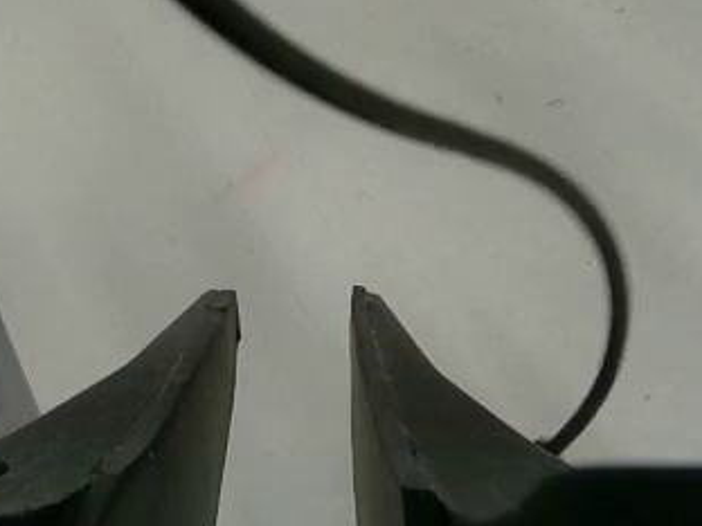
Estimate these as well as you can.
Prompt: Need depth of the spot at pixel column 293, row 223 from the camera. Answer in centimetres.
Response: About 30.4 centimetres.

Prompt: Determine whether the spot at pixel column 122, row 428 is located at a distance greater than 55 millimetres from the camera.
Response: Yes.

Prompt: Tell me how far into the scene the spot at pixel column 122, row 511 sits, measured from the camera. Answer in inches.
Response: I'd estimate 2.8 inches.

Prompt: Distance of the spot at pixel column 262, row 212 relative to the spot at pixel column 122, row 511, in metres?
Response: 0.242 metres or so.

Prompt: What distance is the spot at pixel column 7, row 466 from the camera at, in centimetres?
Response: It's about 7.7 centimetres away.

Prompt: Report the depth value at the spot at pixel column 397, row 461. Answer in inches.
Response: It's 3.3 inches away.

